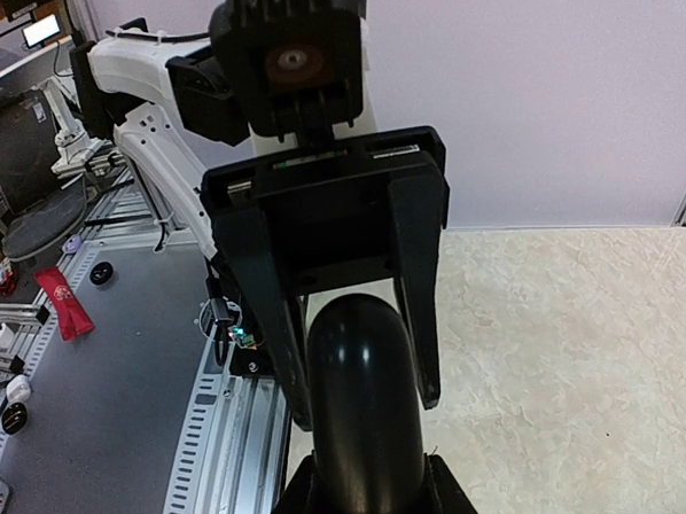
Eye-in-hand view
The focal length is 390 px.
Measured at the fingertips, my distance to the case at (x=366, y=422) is 26 mm.
